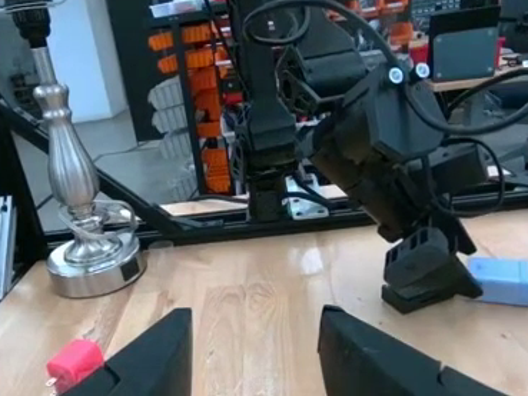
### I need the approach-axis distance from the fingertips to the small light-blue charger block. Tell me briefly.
About 28.0 cm.

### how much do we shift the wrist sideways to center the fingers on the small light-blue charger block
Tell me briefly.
Should be 25.4 cm to the right.

